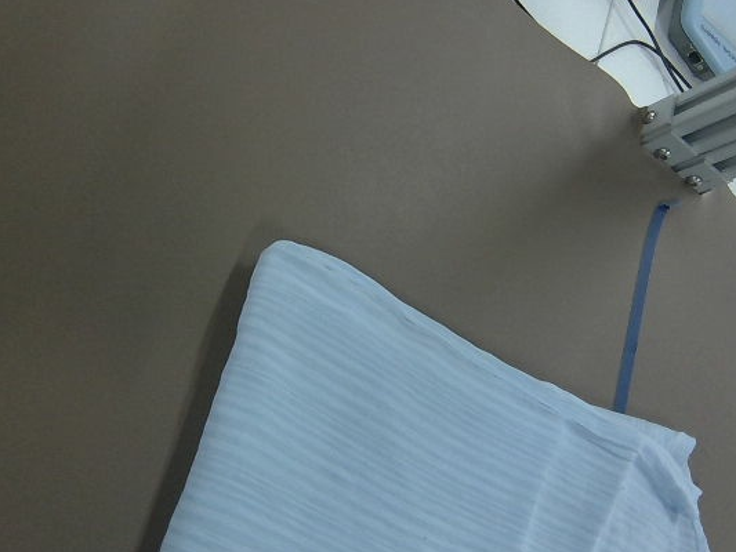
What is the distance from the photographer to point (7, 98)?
23.4 centimetres

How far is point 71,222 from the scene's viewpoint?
236mm

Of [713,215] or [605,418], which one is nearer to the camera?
[605,418]

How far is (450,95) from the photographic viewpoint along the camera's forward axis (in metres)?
0.351

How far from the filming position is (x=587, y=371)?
1.173ft

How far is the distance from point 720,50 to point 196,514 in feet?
2.251

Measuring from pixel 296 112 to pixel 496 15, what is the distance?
0.163 m

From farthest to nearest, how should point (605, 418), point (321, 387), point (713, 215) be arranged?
1. point (713, 215)
2. point (605, 418)
3. point (321, 387)

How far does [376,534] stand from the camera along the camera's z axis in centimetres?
27.0

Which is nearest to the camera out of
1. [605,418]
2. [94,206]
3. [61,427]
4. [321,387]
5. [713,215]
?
[61,427]

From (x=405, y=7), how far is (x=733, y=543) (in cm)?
36.7

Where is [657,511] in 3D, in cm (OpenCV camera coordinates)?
(16.0, 13.0, 36.0)

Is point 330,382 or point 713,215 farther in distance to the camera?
point 713,215

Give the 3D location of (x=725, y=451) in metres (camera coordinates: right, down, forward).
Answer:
(0.221, 0.109, 0.405)

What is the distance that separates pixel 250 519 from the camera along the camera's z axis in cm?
24.5

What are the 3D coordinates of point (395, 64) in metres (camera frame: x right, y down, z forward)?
(0.014, -0.111, 0.336)

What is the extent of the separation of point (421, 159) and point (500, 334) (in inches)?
3.89

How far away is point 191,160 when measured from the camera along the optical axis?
266 millimetres

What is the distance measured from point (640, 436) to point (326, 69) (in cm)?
26.3

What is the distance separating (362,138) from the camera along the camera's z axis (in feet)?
1.030

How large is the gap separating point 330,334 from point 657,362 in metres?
0.221

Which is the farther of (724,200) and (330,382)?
(724,200)

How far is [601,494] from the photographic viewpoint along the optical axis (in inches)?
13.44
